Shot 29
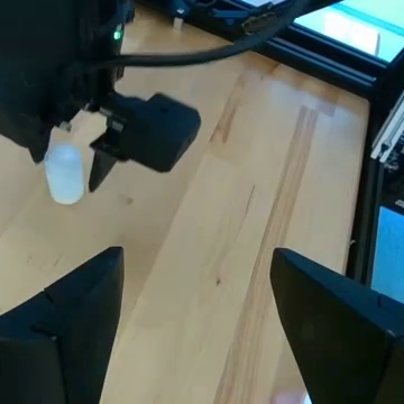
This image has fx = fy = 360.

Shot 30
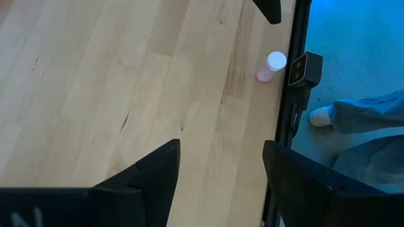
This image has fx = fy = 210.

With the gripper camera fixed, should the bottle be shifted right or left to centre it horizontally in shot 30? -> left
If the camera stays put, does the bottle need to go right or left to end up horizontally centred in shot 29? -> right
